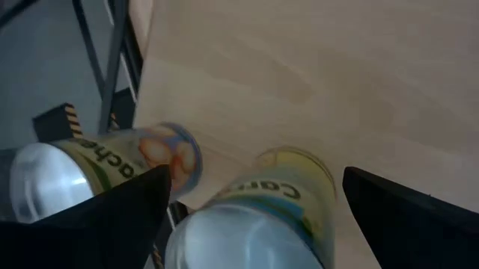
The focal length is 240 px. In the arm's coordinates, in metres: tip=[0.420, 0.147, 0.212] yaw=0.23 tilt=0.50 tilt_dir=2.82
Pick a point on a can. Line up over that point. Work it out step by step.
Can: at (285, 189)
Where the gripper would land: (263, 178)
Error right in the picture ≈ 0.009 m
Error up in the picture ≈ -0.005 m
Picture right, in the arm's axes = (cos(yaw), sin(yaw)) = (cos(0.23), sin(0.23)) = (0.974, 0.228)
Picture up, in the arm's axes = (-sin(yaw), cos(yaw)) = (-0.228, 0.974)
Move = error right × picture right + error up × picture up = 0.009 × (0.974, 0.228) + (-0.005) × (-0.228, 0.974) = (0.010, -0.003) m
Goal = tip + move = (0.420, 0.147) + (0.010, -0.003) = (0.430, 0.144) m
Distance to move = √(0.010² + (-0.003)²) = 0.010 m
Already lined up (within 0.02 m)? 0.010 < 0.02, so yes
